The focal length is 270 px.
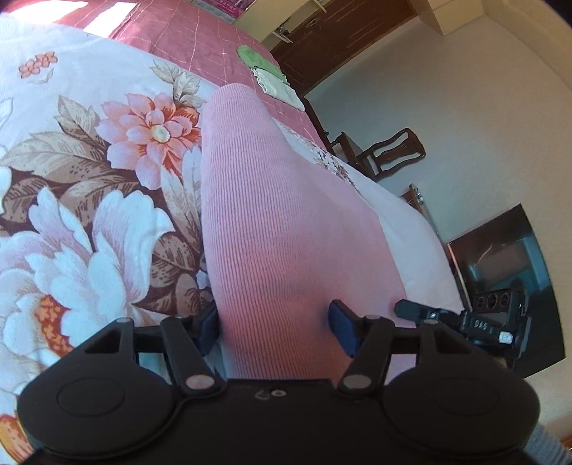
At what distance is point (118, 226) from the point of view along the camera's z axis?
0.117m

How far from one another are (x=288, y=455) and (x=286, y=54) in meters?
3.179

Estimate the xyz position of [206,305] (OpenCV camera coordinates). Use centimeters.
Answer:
(-4.0, 3.4, 13.9)

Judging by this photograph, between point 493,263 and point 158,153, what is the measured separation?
2.062 m

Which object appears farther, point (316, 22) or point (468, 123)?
point (316, 22)

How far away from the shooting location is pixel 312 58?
2.532m

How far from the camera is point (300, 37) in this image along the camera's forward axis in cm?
222.8

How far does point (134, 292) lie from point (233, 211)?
0.066 meters

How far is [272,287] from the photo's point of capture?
0.126 metres

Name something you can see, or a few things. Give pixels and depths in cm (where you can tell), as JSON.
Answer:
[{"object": "wooden chair", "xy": [390, 154], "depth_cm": 232.5}, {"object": "dark screen", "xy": [501, 258], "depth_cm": 140.1}, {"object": "floral bedsheet", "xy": [82, 200], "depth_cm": 10.6}, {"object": "pink quilt", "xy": [186, 36], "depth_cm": 77.9}, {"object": "green cloth", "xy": [256, 59], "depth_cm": 110.0}, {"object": "pink ribbed knit garment", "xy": [279, 222]}]

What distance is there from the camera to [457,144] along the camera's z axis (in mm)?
1879

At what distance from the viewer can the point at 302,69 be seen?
104.46 inches

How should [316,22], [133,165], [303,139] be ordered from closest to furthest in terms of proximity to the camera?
[133,165], [303,139], [316,22]

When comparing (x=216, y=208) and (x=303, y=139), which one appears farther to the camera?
(x=303, y=139)

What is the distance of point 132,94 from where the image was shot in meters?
0.154

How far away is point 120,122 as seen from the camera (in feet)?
0.456

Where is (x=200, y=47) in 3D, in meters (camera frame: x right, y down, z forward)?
(-0.312, -0.765, 0.805)
